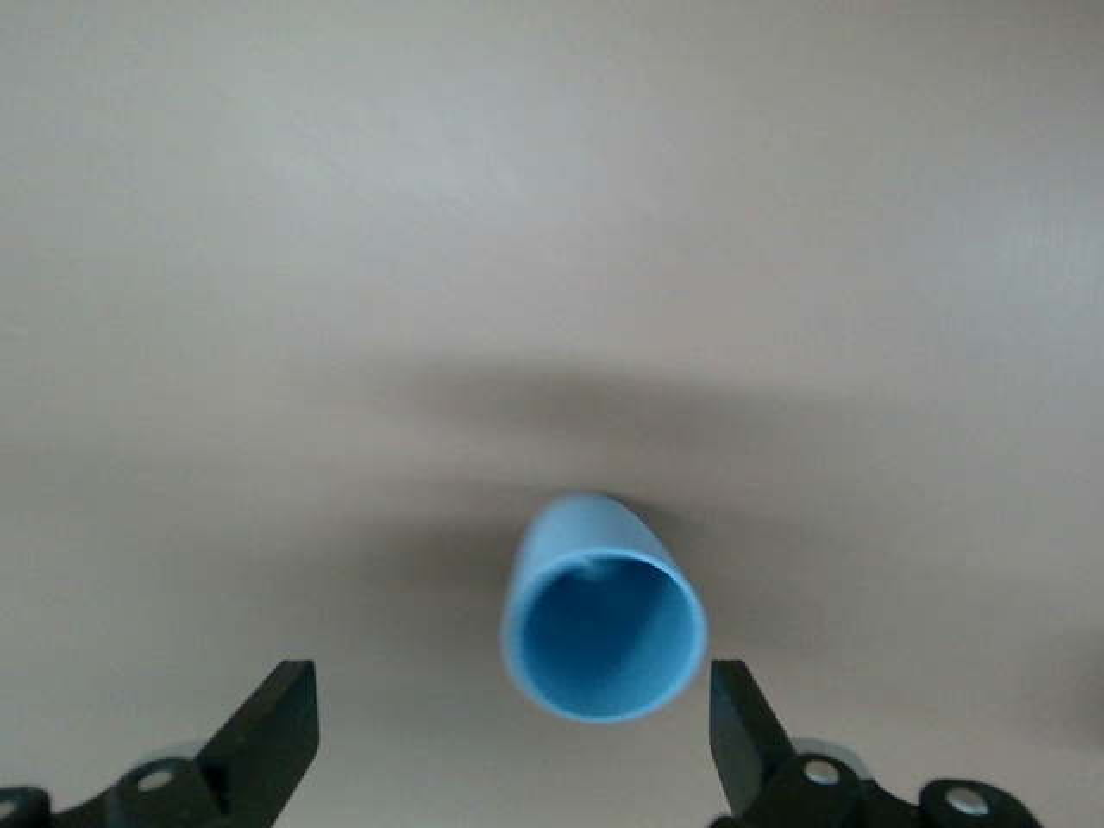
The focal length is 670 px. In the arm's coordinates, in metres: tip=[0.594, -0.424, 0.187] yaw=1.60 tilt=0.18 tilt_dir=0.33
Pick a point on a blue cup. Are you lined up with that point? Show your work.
Blue cup: at (618, 664)
Where the gripper would land: (517, 451)
Gap right in the picture ≈ 0.044 m
Gap up in the picture ≈ -0.083 m
Picture right, in the arm's axes = (cos(yaw), sin(yaw)) = (cos(1.60), sin(1.60)) = (-0.029, 1.000)
Picture up, in the arm's axes = (-sin(yaw), cos(yaw)) = (-1.000, -0.029)
Move = gap right × picture right + gap up × picture up = 0.044 × (-0.029, 1.000) + (-0.083) × (-1.000, -0.029) = (0.082, 0.046) m
Goal = tip + move = (0.594, -0.424) + (0.082, 0.046) = (0.676, -0.378) m
Distance to move = √(0.082² + 0.046²) = 0.094 m
Lined up (within 0.02 m)? 0.094 ≥ 0.02, so no
